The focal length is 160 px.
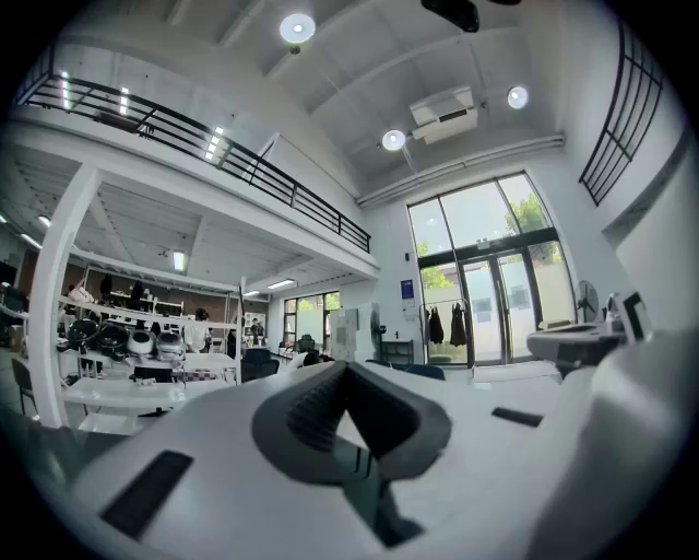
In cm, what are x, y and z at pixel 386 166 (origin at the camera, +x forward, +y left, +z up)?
(452.0, -121.6, 359.8)

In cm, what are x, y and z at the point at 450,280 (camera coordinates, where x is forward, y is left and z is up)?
(350.4, -242.0, 0.6)

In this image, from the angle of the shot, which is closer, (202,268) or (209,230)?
(209,230)

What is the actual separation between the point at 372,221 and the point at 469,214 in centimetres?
268.1

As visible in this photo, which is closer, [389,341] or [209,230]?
[209,230]

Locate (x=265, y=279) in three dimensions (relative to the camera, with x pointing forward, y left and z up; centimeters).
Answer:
(420.5, 221.2, 3.7)

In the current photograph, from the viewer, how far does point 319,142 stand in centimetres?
341.8

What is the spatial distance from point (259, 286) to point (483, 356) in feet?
20.285

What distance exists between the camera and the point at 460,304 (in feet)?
10.255

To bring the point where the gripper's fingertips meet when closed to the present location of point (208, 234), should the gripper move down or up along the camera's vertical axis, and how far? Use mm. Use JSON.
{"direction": "up", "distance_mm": 841}

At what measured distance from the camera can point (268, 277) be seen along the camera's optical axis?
407.5cm

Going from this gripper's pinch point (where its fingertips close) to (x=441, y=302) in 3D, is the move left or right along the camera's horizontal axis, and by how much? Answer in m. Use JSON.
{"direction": "right", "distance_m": 2.171}

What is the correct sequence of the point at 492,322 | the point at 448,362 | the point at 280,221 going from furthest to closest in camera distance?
the point at 448,362
the point at 492,322
the point at 280,221

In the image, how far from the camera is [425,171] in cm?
352.9

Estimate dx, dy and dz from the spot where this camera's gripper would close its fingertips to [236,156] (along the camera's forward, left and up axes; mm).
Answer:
(1666, 1611, 1845)

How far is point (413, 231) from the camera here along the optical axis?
13.957 feet

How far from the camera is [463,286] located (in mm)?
3289

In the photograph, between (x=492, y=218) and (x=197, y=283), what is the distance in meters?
5.548

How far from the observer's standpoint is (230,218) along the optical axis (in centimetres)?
161.7

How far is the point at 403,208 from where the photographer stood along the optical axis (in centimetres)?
435.5

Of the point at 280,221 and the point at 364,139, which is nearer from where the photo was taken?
the point at 280,221

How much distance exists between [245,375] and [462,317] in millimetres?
3766

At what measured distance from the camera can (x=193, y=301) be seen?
4349mm

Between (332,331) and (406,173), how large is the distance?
507.8 centimetres

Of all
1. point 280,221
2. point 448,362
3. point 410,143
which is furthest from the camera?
point 410,143

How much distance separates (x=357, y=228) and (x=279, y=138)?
9.179ft

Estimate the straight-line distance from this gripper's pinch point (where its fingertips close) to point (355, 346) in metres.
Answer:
4.054
